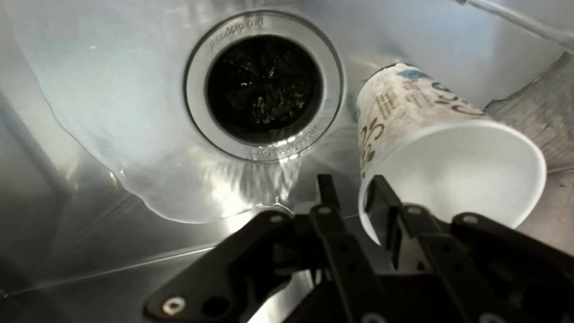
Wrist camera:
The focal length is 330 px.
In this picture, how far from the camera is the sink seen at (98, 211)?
It's 28.7 cm away.
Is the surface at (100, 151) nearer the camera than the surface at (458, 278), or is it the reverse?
The closer one is the surface at (458, 278).
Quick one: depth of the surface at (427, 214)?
Looks like 12.5 cm.
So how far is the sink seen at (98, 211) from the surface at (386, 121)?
I'd say 25.1 cm.
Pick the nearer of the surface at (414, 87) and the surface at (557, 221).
The surface at (414, 87), I think.
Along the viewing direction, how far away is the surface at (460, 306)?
Looks like 7.2 cm.
